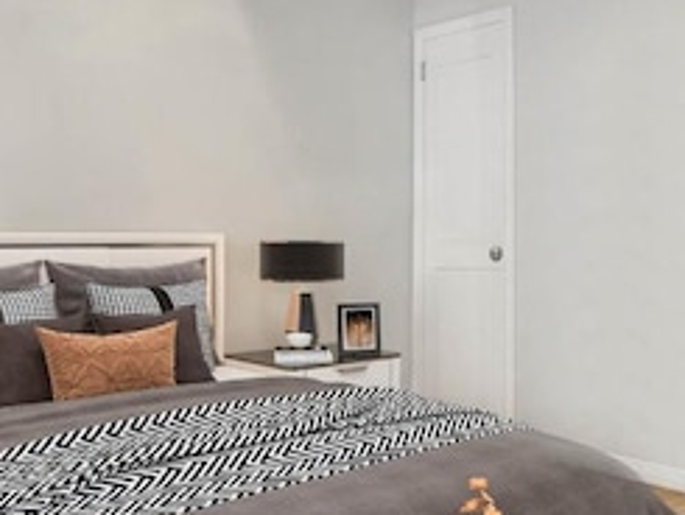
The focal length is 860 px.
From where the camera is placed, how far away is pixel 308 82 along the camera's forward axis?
4.54m

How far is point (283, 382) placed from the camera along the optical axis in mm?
2988

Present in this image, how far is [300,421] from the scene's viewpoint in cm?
231

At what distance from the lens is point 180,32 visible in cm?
408

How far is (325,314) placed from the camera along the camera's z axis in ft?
15.1

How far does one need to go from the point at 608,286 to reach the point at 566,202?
0.47m

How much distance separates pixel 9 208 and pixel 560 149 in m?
2.53

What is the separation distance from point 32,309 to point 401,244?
2.37 m

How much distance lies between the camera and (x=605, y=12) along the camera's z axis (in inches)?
158

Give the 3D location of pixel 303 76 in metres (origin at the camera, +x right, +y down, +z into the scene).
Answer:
(-0.19, -0.94, 4.52)

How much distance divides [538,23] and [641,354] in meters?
1.73

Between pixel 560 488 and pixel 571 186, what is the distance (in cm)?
240

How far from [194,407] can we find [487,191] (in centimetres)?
258

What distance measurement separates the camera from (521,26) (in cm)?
440

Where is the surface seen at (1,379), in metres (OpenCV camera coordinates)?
(-1.05, 0.38, 2.77)

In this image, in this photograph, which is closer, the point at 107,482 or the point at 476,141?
the point at 107,482

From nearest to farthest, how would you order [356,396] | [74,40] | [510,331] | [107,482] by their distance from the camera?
[107,482]
[356,396]
[74,40]
[510,331]

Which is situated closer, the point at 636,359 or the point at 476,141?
the point at 636,359

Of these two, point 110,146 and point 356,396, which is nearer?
point 356,396

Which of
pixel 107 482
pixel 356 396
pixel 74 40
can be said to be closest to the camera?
pixel 107 482

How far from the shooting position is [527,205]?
14.4ft

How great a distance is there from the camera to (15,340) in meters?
2.84

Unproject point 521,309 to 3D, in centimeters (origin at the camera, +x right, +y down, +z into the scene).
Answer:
(94, 27, 444)
